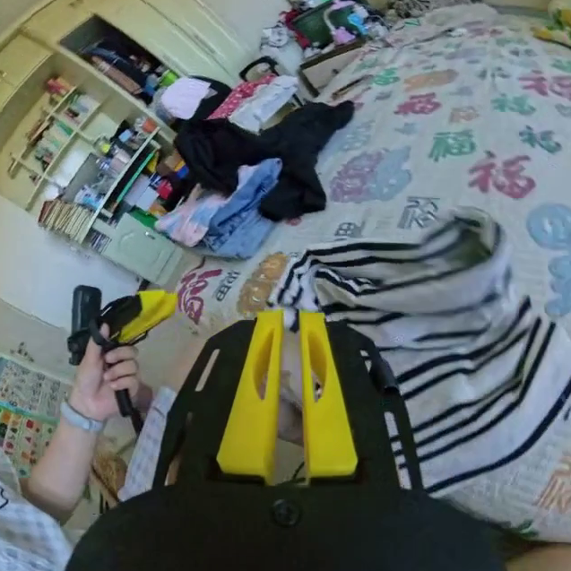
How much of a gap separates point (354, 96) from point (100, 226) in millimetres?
2363

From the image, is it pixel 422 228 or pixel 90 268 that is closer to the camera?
pixel 422 228

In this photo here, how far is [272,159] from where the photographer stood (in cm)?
69.3

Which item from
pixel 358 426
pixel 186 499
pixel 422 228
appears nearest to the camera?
pixel 186 499

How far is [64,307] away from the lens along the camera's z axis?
7.484ft

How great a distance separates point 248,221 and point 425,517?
2.291 ft

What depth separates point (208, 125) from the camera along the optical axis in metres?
0.613

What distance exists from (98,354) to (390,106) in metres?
0.961

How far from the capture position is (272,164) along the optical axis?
68.9cm

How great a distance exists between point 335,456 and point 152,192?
10.076 ft

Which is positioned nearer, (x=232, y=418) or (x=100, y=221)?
(x=232, y=418)

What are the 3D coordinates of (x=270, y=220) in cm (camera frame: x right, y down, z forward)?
(-4.2, -17.8, 68.9)

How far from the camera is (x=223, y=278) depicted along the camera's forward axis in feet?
2.328

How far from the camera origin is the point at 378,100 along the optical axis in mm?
727

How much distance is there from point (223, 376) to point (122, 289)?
3.371m

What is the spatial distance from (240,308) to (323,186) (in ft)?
1.240

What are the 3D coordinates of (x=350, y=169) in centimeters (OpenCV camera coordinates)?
(16.2, -30.0, 60.8)

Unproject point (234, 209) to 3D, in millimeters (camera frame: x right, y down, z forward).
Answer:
(-134, -203, 652)

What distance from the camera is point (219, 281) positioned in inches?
28.23

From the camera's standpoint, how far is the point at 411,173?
47.4 cm

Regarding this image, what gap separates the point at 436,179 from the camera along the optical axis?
42.7cm

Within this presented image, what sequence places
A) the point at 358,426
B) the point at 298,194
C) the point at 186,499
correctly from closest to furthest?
the point at 186,499, the point at 358,426, the point at 298,194

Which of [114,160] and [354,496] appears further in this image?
[114,160]
